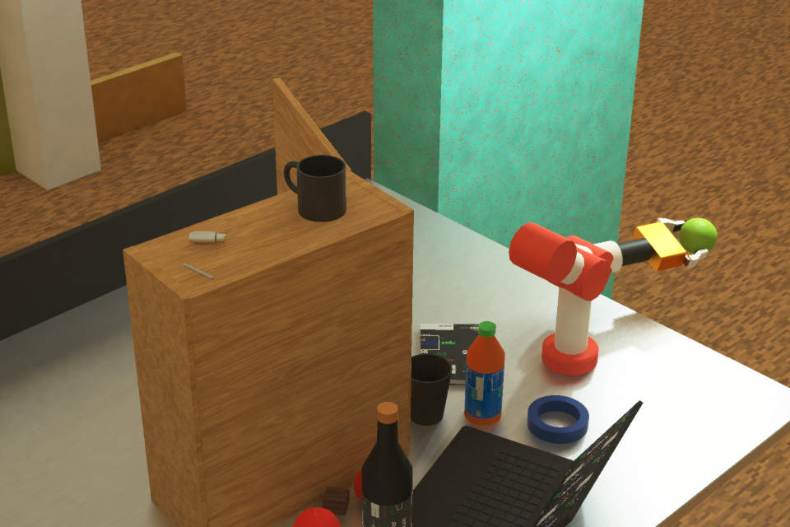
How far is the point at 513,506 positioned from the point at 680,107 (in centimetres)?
354.9

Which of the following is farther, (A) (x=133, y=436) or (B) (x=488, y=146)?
(B) (x=488, y=146)

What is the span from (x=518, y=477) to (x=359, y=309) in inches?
16.71

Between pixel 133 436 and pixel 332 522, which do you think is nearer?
pixel 332 522

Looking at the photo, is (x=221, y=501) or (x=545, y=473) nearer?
(x=221, y=501)

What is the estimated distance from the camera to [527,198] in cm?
358.1

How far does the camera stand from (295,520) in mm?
2110

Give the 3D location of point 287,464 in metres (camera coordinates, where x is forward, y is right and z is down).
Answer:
(2.135, -0.169, 0.315)

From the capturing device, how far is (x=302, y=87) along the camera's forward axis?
18.383 ft

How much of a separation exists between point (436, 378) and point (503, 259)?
53.1 centimetres

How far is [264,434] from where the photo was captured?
2.073m

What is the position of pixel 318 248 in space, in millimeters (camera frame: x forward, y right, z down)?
(1981, -112, -22)

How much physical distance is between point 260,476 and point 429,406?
0.384 meters

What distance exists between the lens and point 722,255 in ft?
14.717

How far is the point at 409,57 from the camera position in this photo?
125.88 inches

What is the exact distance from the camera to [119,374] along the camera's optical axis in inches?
99.29

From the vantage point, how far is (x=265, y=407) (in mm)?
2049

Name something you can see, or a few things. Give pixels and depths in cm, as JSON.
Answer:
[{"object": "block", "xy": [336, 500], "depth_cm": 218.8}, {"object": "bottle", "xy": [484, 377], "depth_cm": 234.6}]
